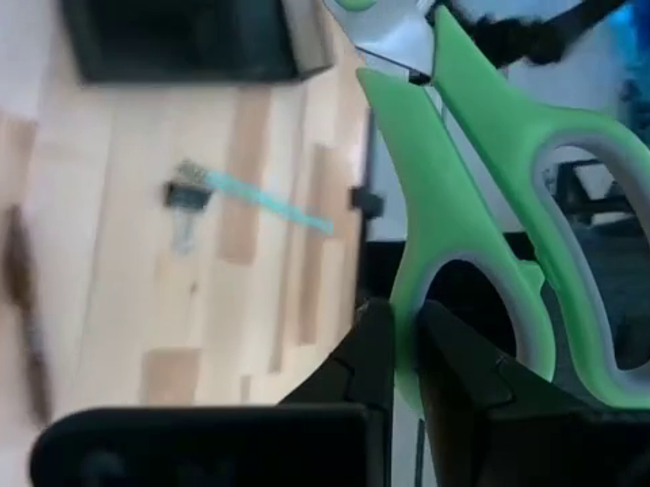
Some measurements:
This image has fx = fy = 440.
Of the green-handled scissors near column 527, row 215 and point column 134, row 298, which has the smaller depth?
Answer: green-handled scissors near column 527, row 215
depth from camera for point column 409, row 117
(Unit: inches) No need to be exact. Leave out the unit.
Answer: 4
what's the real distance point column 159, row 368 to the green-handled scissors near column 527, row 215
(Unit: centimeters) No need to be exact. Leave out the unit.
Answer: 32
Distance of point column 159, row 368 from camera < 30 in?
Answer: yes
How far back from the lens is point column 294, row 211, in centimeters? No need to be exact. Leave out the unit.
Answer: 45
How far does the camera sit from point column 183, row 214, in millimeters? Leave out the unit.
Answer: 365
